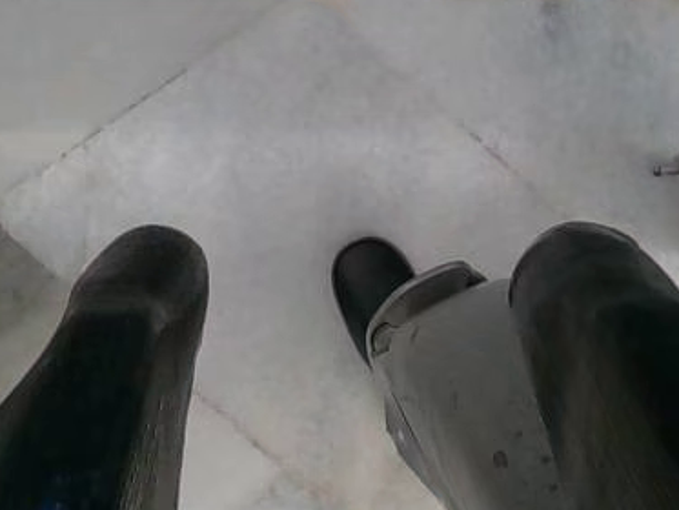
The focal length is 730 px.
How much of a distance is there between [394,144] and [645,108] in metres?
0.206

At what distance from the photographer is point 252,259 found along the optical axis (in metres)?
0.598

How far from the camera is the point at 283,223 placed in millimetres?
602

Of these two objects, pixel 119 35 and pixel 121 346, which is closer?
pixel 121 346

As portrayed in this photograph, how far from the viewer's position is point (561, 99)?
60.1cm

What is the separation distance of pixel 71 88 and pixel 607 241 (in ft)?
1.849

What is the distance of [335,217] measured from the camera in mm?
606

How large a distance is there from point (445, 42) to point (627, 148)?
6.78 inches

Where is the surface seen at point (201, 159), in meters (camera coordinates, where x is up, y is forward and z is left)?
(0.078, 0.592, 0.112)

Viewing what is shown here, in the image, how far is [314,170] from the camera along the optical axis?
0.600m

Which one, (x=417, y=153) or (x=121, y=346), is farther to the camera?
(x=417, y=153)

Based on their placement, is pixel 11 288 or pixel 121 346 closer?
pixel 121 346

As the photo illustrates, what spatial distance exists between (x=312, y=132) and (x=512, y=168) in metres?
0.166

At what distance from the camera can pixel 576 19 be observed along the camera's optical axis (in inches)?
23.39

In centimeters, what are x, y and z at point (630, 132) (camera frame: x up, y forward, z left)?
(10.1, 60.6, -23.7)

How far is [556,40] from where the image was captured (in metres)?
0.596

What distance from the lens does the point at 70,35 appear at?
0.584 metres

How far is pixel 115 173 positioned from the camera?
58.4cm

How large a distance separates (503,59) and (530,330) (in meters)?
0.538

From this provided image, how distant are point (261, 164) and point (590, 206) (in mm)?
272

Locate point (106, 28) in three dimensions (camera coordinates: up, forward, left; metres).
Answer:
(0.185, 0.585, 0.189)
